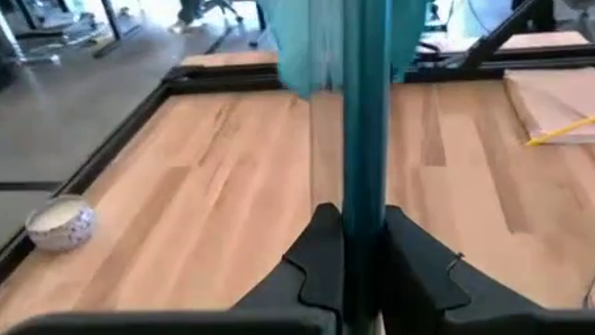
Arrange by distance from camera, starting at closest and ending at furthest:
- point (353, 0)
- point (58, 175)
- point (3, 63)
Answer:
point (353, 0)
point (58, 175)
point (3, 63)

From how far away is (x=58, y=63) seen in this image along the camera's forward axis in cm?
378.4

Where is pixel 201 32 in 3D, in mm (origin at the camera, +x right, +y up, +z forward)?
(-867, 1234, 3891)

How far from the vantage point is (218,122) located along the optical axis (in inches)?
27.56

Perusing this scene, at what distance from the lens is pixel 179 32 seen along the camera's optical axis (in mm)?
3986

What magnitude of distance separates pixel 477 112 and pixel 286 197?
316 mm

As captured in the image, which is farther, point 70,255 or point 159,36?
point 159,36

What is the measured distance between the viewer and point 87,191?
0.595m

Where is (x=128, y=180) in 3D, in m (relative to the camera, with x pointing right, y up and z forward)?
(-0.233, -0.018, 0.602)

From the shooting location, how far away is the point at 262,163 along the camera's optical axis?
0.585 m

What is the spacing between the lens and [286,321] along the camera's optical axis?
0.114 ft

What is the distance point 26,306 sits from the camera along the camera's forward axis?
0.440 m

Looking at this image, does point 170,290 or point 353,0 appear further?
point 170,290

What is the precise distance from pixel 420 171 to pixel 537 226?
147mm

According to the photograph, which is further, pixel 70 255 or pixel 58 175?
pixel 58 175

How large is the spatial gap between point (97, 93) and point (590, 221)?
127.96 inches

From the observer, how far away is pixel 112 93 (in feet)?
10.071

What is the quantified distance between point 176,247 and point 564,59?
0.656 metres

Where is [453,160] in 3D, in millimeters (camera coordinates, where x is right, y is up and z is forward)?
(198, 8, 527)

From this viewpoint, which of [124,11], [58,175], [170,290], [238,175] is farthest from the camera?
[124,11]

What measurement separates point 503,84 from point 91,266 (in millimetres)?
634

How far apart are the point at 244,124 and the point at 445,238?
0.375 meters

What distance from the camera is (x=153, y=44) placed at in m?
3.865
